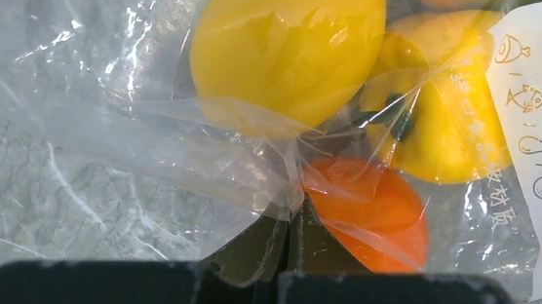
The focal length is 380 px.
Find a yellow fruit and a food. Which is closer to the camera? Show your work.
Yellow fruit: pixel (289, 34), depth ≈ 12.6 cm
Food: pixel (365, 204), depth ≈ 15.8 cm
Comparison: 12.6 < 15.8
Closer: yellow fruit
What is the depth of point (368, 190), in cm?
16.1
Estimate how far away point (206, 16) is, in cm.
13.6
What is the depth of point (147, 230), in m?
0.214
